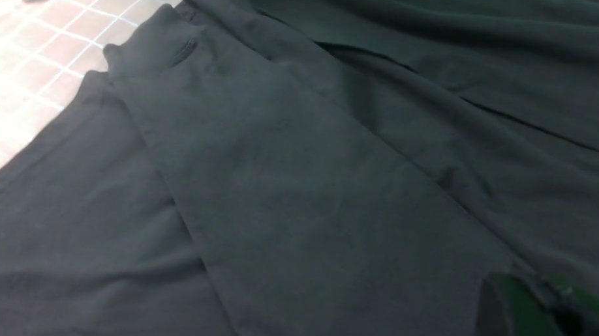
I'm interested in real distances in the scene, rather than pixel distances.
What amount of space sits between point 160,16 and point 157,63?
0.220 ft

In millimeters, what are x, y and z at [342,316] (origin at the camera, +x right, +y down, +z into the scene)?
(28, 96, 383)

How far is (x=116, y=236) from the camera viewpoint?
44.9cm

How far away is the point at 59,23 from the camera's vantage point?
24.30 inches

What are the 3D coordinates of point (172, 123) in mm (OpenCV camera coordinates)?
(-108, -38, 504)

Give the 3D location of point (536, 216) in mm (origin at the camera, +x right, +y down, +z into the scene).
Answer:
(161, 33, 402)

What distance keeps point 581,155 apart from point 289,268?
224 millimetres

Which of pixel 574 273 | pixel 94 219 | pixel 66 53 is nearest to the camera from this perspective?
pixel 574 273

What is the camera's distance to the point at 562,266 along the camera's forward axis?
37.8 centimetres

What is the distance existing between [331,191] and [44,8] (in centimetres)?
40.1

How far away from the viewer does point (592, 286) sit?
0.366 metres

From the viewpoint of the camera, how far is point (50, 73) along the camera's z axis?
572mm

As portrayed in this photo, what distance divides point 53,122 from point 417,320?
359 mm

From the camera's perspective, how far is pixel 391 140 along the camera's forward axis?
18.04 inches

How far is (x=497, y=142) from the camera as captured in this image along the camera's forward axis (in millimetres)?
440

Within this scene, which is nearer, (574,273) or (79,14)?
(574,273)

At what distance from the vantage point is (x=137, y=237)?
44.5cm

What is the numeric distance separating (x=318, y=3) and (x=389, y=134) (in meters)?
0.167

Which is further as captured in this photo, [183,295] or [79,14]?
[79,14]

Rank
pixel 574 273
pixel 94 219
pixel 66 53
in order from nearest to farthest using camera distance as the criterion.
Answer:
pixel 574 273, pixel 94 219, pixel 66 53

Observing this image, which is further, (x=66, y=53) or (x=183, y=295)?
(x=66, y=53)

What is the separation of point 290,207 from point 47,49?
0.325m

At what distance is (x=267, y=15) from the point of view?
1.843 feet
